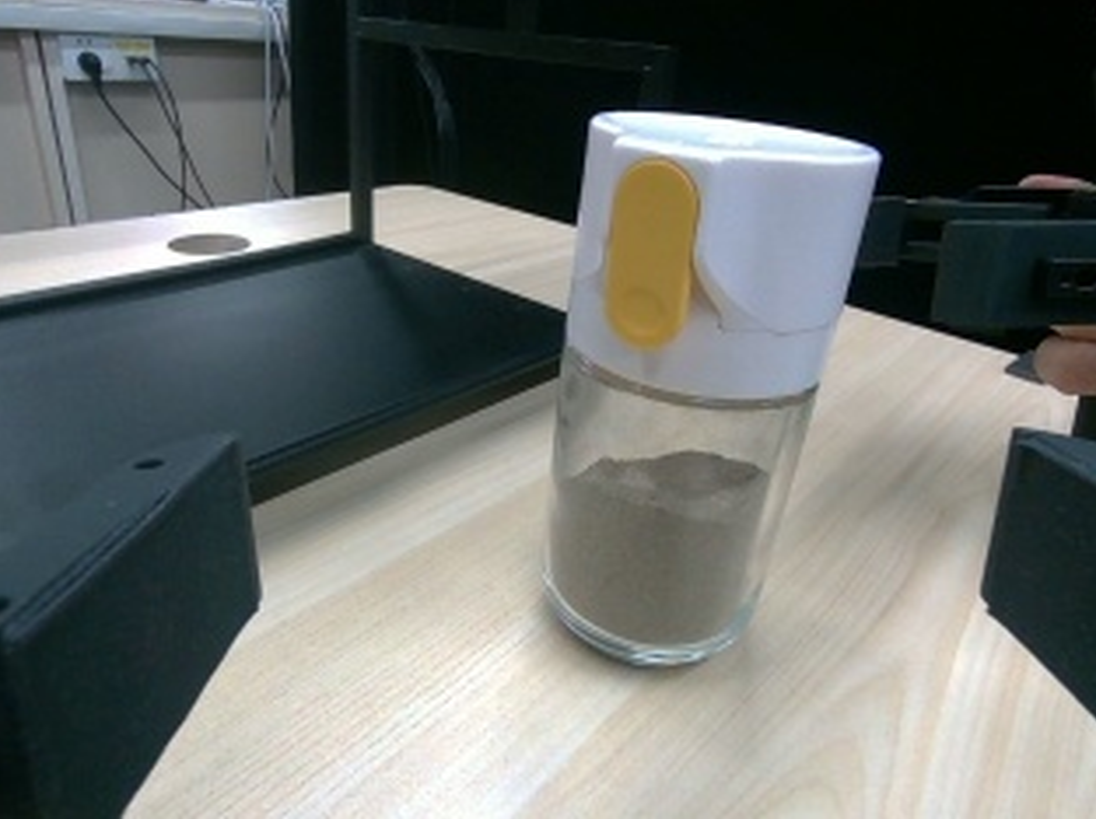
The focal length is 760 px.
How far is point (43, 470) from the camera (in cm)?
24.3
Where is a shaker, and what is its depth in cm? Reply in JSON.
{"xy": [723, 204], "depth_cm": 13.7}
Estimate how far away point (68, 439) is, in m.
0.259
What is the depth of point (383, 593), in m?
0.218
